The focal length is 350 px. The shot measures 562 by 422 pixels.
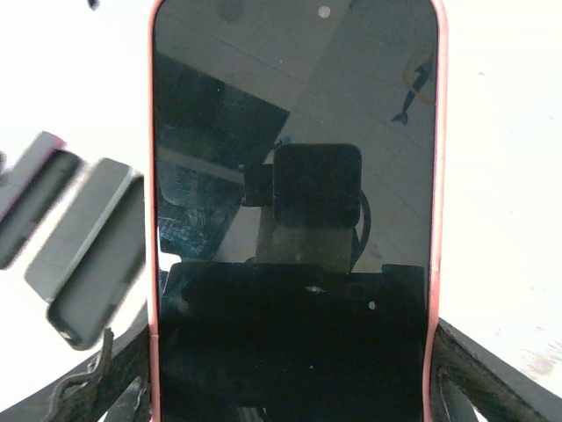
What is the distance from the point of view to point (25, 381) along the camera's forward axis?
27.8cm

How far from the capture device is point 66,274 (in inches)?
12.14

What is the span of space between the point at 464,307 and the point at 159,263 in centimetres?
15.6

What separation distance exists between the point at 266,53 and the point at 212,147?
2.5cm

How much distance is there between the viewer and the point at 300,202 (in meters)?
0.082

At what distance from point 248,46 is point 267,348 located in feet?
0.237

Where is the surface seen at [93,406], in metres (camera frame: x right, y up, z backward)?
(-0.036, -0.037, -0.065)

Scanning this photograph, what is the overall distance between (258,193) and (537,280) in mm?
159

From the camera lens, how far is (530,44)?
228 mm

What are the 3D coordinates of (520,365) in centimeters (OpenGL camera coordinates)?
(10.7, -7.0, -15.4)

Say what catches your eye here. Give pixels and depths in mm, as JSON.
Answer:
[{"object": "phone", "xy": [294, 176], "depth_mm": 81}]

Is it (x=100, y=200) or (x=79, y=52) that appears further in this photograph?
(x=79, y=52)

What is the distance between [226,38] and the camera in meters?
0.081

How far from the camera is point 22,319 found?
0.318 m

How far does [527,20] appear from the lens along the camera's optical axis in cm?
23.8

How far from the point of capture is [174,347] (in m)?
0.084

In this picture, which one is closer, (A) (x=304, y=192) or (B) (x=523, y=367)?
(A) (x=304, y=192)

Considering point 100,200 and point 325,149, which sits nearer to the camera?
point 325,149
